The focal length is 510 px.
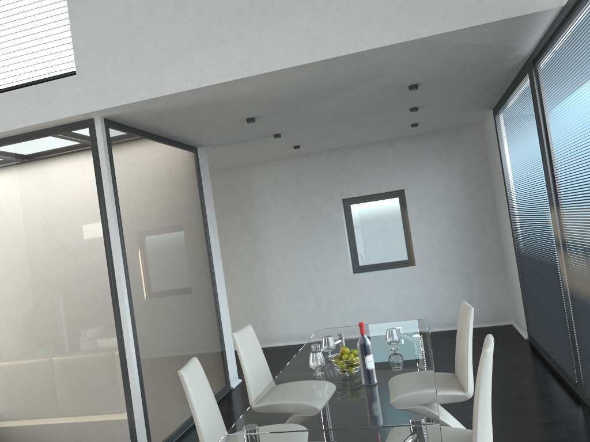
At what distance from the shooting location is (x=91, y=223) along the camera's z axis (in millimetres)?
3980

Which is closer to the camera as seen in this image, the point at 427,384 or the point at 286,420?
the point at 286,420

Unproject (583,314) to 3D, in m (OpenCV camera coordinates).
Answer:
(2.02, 0.65, 3.57)

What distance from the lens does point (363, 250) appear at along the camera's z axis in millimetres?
7432

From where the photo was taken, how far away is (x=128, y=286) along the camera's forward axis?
3.99m

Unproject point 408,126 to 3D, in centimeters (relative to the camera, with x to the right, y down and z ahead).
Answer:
(140, -116, 627)

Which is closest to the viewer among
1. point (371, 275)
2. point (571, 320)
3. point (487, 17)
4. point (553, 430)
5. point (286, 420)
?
point (286, 420)

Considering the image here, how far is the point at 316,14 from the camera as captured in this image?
11.1 feet

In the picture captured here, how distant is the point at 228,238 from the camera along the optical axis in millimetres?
7693

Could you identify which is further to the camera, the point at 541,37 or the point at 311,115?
the point at 311,115

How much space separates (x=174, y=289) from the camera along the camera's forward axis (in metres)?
4.71

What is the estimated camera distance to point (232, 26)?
139 inches

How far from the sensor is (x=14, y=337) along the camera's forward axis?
4.15 metres

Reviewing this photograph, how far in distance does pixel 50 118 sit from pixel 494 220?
5.44 meters

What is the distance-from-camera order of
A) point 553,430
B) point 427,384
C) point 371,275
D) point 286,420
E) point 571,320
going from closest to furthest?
point 286,420 < point 427,384 < point 553,430 < point 571,320 < point 371,275

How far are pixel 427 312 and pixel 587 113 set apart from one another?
14.5ft

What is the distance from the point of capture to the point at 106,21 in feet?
12.3

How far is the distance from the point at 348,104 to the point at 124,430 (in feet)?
10.9

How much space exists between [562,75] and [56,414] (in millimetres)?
4483

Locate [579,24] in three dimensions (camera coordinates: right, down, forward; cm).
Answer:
(160, -110, 287)

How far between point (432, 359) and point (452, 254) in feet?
13.7

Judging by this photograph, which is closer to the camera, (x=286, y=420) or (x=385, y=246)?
(x=286, y=420)

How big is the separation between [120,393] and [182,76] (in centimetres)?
244
